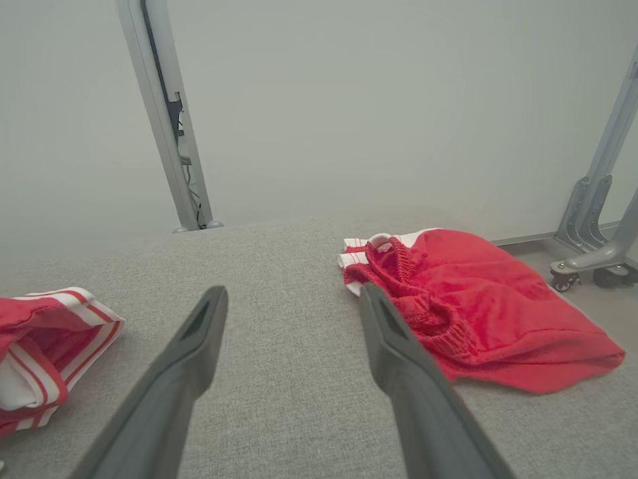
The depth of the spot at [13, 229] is 61.5 centimeters.
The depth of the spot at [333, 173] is 74.5 centimeters.
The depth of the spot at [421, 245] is 30.1 centimeters.
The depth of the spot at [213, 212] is 72.7 centimeters.
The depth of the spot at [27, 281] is 31.7 centimeters.
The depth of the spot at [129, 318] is 25.7 centimeters.
